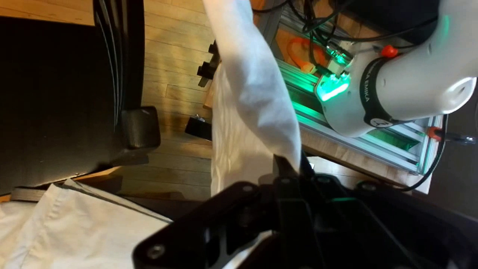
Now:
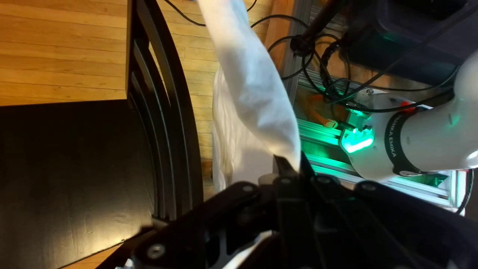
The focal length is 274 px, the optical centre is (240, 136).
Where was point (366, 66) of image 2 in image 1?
[356, 15]
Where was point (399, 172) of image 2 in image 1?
[369, 121]
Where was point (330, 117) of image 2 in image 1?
[308, 60]
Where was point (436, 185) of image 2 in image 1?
[407, 149]
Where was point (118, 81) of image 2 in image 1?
hidden
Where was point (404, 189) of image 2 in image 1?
[375, 148]
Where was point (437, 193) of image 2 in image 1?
[407, 157]
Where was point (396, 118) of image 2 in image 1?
[375, 62]
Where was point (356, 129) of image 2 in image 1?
[333, 75]
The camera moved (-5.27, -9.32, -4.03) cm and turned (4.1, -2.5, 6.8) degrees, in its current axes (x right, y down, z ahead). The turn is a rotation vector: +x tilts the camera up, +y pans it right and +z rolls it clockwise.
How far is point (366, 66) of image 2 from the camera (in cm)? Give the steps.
Same point in image 1: (356, 15)
Lens distortion: small
Corrected for the turn = (356, 15) rotated by (-4.1, 2.5, -6.8) degrees = (353, 23)
Shift in y = 23 - 66 = -43 px
Pixels from centre = 23 - 136 = -113 px
Depth = (focal length * move down - pixels from centre * move ahead) / shift = (274 * (-9.32) - (-113) * (-4.03)) / (-43) = (-2553.68 - 455.39) / (-43) = -3009.07 / (-43) = 70.0 cm
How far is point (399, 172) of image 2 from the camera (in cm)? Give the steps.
Same point in image 1: (369, 121)
Lens distortion: small
Corrected for the turn = (369, 121) rotated by (-4.1, 2.5, -6.8) degrees = (382, 124)
Shift in y = 124 - 172 = -48 px
Pixels from centre = 124 - 136 = -12 px
Depth = (focal length * move down - pixels from centre * move ahead) / shift = (274 * (-9.32) - (-12) * (-4.03)) / (-48) = (-2553.68 - 48.36) / (-48) = -2602.04 / (-48) = 54.2 cm
